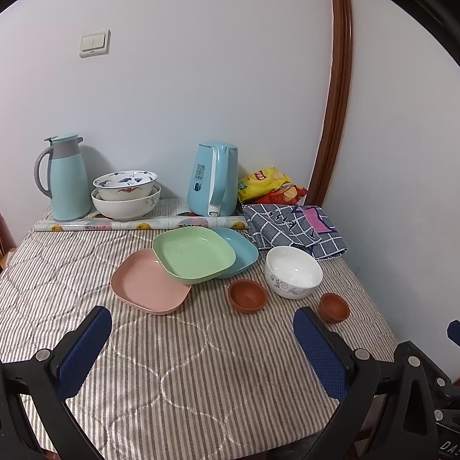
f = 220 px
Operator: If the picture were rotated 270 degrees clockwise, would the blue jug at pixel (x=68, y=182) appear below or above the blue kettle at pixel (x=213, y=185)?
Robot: Below.
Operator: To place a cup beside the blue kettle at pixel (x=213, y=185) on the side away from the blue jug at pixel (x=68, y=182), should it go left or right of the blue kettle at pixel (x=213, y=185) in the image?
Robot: Right.
